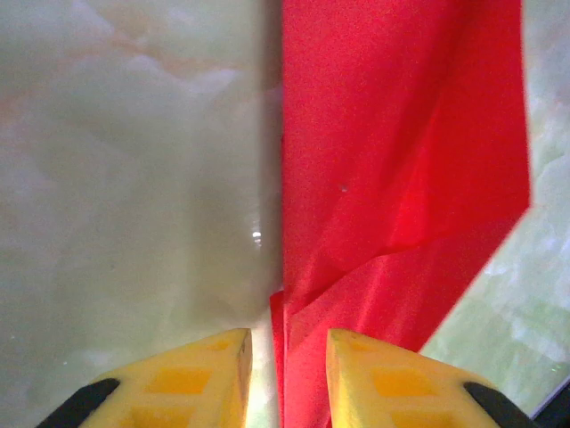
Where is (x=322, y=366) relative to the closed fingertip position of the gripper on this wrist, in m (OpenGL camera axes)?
(0.011, -0.021, -0.021)

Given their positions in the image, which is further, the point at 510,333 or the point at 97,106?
the point at 510,333

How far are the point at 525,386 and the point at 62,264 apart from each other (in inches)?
12.17

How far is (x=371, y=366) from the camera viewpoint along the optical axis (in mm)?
70

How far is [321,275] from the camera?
4.12 inches

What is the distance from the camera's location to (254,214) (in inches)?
3.43

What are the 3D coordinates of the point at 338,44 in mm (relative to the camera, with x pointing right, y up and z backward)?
(13, 42, -86)

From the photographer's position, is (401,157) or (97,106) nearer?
(97,106)

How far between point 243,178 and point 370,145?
1.61 inches

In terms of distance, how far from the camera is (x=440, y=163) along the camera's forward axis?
0.121 meters

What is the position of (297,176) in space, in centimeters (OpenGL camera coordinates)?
(0.3, 1.0, -9.1)

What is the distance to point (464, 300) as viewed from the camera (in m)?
0.161

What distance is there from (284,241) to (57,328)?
0.054m

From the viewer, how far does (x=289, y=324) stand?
0.338 ft

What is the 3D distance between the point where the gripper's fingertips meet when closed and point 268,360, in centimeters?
1.8

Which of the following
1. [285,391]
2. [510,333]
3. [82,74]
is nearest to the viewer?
[82,74]

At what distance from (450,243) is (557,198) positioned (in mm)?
96

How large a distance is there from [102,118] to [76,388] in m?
0.058

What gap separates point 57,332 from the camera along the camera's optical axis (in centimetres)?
7.0

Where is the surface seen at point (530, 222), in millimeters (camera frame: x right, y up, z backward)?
(125, -4, -176)

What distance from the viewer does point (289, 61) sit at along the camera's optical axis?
0.263ft

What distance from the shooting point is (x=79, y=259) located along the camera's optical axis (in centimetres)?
6.8

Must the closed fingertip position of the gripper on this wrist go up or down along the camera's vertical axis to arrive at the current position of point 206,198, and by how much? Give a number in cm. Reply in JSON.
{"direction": "up", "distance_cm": 3.3}

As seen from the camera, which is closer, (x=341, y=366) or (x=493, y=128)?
(x=341, y=366)

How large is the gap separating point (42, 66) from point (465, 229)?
145mm

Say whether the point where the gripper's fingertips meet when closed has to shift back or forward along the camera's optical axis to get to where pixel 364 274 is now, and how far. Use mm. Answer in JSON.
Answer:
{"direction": "forward", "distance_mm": 20}

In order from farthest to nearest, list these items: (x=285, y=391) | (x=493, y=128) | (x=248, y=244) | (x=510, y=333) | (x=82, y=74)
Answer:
(x=510, y=333), (x=493, y=128), (x=285, y=391), (x=248, y=244), (x=82, y=74)
